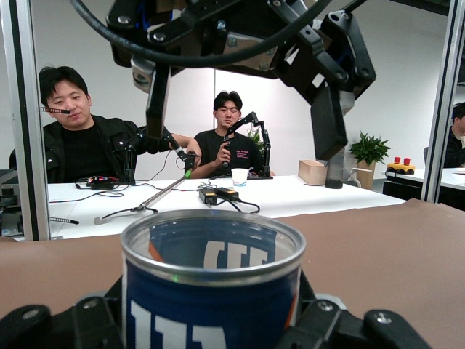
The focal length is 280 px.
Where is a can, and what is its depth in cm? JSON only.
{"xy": [211, 305], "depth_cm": 9.3}
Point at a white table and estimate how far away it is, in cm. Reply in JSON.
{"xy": [290, 203], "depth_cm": 99.6}
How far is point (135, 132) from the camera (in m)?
1.61
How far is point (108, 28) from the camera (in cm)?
15.5
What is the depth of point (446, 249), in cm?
61.7
